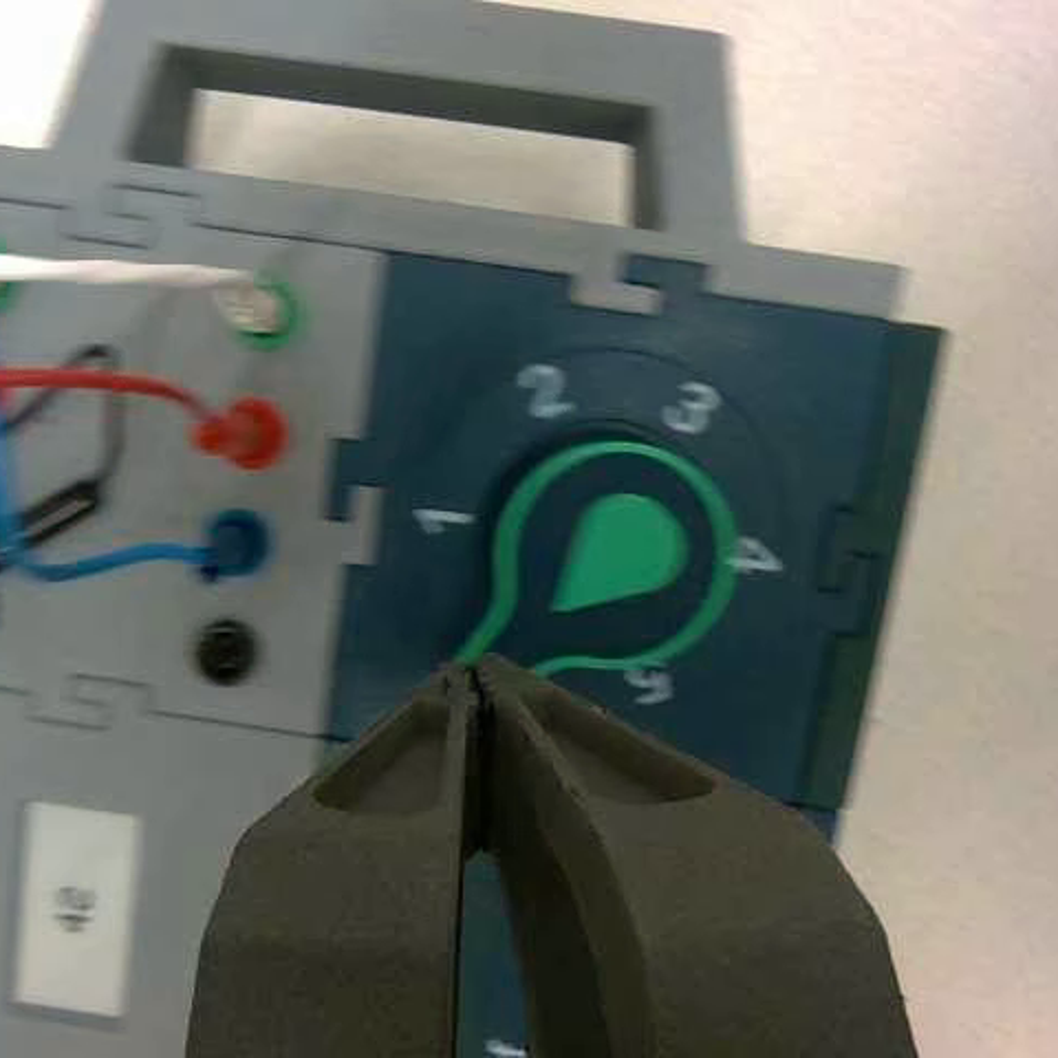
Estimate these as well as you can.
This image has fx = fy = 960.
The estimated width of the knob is 4.4 cm.
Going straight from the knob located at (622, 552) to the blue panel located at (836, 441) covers 5.3 cm.
